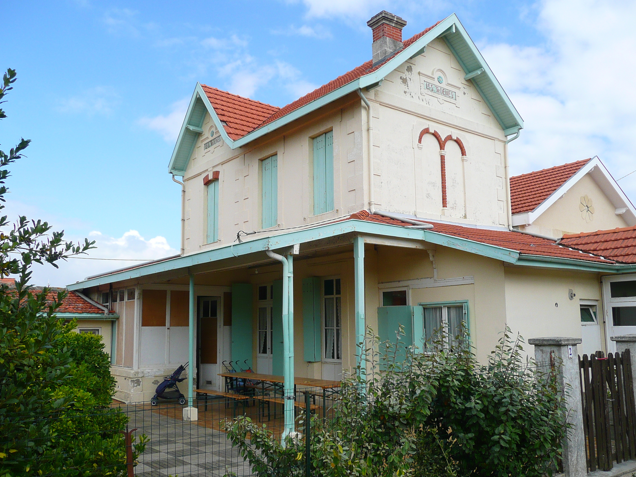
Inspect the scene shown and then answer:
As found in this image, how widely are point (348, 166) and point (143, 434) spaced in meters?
6.54

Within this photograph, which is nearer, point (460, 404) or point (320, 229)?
point (460, 404)

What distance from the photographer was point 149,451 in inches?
348

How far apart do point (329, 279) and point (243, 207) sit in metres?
2.95

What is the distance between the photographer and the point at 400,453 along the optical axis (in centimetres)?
458

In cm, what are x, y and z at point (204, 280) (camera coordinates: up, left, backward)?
(-108, 291, -1439)

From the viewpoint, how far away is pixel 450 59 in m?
11.9

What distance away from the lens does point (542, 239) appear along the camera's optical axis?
12024mm

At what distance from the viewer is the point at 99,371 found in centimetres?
1040

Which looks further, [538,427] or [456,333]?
[456,333]

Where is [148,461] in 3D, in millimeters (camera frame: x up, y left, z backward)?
(-3240, 2474, -8180)

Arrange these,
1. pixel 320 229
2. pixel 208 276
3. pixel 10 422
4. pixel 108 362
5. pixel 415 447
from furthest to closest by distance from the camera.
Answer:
pixel 208 276 > pixel 108 362 > pixel 320 229 > pixel 415 447 > pixel 10 422

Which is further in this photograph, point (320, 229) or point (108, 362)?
point (108, 362)

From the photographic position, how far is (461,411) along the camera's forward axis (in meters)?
5.33

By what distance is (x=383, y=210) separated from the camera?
33.3 feet

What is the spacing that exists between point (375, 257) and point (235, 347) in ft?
16.5

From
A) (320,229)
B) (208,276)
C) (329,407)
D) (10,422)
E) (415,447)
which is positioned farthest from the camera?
(208,276)

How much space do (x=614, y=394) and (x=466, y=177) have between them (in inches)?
230

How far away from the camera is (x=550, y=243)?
1123 cm

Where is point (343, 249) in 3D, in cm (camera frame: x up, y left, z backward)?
(-22, -50, -1081)

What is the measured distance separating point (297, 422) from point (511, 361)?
4.30 m

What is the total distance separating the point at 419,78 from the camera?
11.2m

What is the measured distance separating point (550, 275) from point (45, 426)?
26.7 feet
